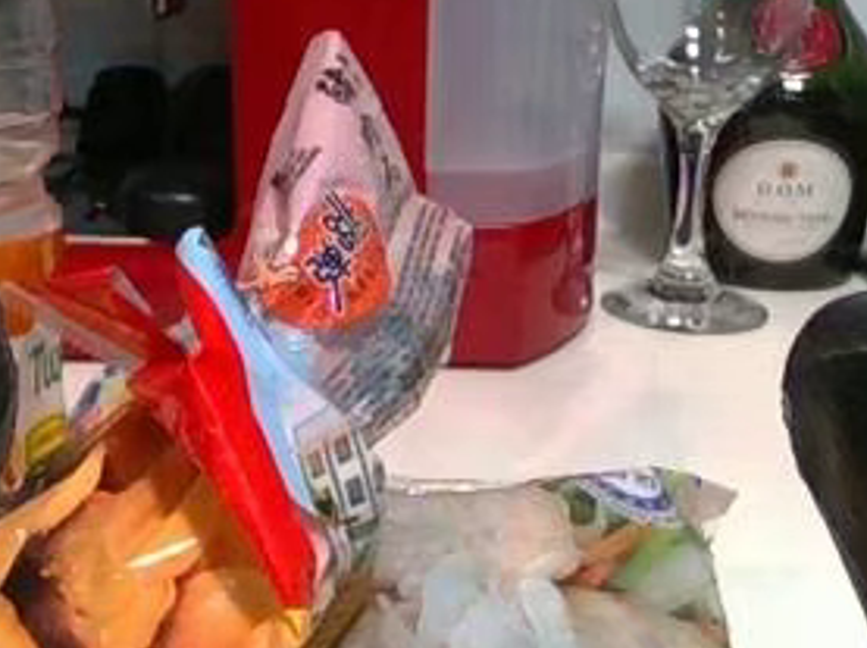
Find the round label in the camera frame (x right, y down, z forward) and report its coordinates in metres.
[0.202, -0.008, 0.558]
